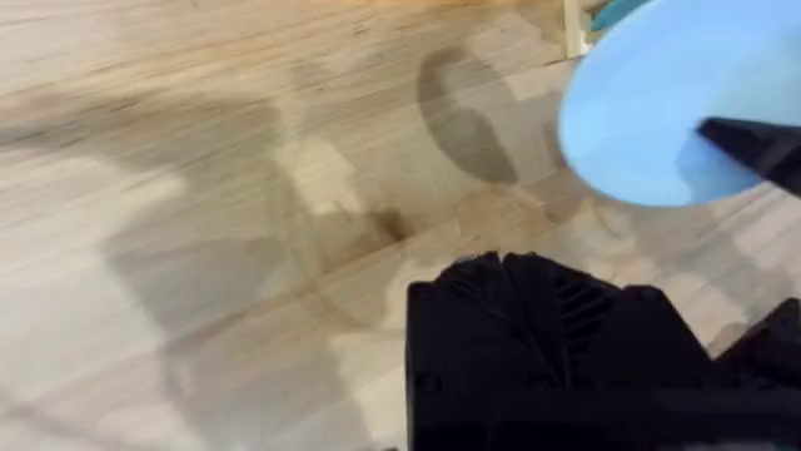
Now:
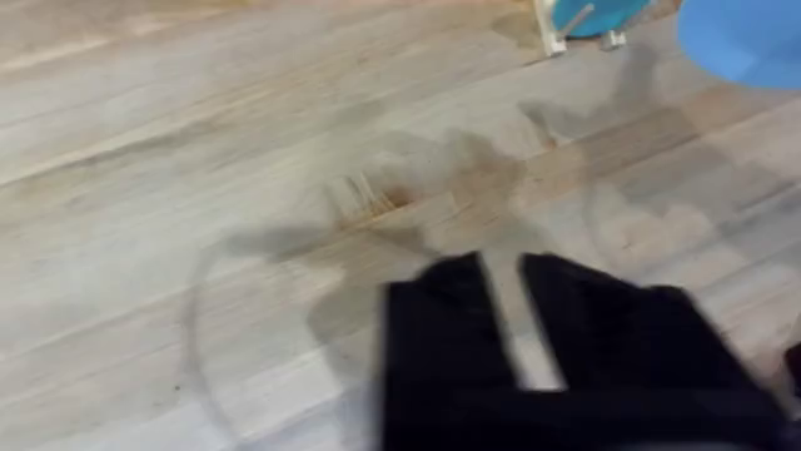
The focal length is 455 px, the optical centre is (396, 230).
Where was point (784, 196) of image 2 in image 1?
[731, 222]
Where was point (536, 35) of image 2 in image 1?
[559, 27]
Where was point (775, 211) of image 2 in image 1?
[723, 236]
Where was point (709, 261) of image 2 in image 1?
[672, 287]
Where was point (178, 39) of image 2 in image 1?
out of view
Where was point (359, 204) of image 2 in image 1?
[350, 238]
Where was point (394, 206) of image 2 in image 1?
[393, 239]
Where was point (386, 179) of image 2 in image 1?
[383, 205]
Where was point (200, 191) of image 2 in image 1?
[112, 221]
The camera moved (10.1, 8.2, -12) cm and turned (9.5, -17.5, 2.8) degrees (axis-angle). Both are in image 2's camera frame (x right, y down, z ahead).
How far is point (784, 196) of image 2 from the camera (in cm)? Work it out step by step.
Same point in image 1: (731, 222)
Lens distortion: small
With the camera's turn undone = (731, 222) rotated by (-9.5, 17.5, -2.8) degrees = (1025, 283)
Parallax in x = 1025 − 784 = 241 px
Pixels from centre = 1025 − 396 = 629 px
Depth = (focal length × move right − pixels from centre × move ahead) ÷ parallax = (455 × 10.1 − 629 × (-12)) ÷ 241 = (4595.5 − (-7548)) ÷ 241 = 12143.5 ÷ 241 = 50.4 cm
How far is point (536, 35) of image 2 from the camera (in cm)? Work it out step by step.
Same point in image 1: (559, 27)
Lens distortion: small
With the camera's turn undone = (559, 27) rotated by (-9.5, 17.5, -2.8) degrees = (713, 75)
Parallax in x = 713 − 536 = 177 px
Pixels from centre = 713 − 396 = 317 px
Depth = (focal length × move right − pixels from centre × move ahead) ÷ parallax = (455 × 10.1 − 317 × (-12)) ÷ 177 = (4595.5 − (-3804)) ÷ 177 = 8399.5 ÷ 177 = 47.5 cm
